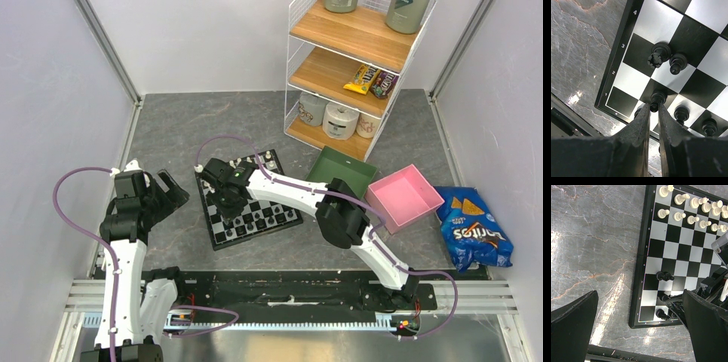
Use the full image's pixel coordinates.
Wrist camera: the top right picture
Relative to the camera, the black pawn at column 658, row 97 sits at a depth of 158 millimetres.
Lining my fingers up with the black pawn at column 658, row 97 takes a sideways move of 4 millimetres to the right.
